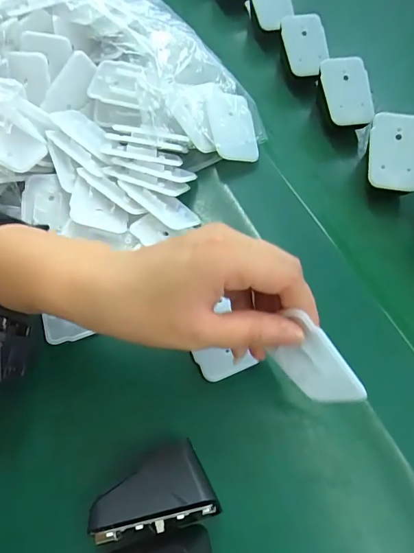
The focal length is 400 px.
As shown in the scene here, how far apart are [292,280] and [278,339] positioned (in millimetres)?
32

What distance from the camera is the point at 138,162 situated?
330mm

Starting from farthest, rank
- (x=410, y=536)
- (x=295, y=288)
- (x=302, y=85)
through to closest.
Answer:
(x=302, y=85)
(x=410, y=536)
(x=295, y=288)

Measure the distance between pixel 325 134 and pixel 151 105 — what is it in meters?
0.171

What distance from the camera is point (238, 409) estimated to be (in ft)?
0.891

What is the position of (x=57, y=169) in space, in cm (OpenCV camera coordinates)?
(-12.7, -9.1, 33.8)

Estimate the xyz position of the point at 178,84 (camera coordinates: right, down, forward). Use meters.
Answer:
(-0.023, -0.158, 0.328)

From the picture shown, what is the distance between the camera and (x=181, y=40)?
336 millimetres

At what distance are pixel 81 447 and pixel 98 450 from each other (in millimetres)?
12

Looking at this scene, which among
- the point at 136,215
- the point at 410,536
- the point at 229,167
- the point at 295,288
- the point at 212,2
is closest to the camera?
the point at 295,288

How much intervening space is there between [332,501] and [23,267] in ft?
0.748

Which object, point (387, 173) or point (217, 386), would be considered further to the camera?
point (387, 173)

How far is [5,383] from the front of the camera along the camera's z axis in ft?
0.875

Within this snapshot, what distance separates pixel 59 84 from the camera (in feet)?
1.142

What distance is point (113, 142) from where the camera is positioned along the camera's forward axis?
0.341 meters

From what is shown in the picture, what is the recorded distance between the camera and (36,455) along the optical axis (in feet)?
0.872

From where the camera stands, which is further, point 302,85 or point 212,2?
point 212,2

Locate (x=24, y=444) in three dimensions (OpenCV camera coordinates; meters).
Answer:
(-0.122, 0.112, 0.265)

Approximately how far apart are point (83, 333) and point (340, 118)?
283mm

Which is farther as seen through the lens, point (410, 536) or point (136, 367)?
point (136, 367)

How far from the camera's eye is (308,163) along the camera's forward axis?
37.7 centimetres

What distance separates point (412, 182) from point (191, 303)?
0.756ft

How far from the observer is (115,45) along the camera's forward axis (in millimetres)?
347
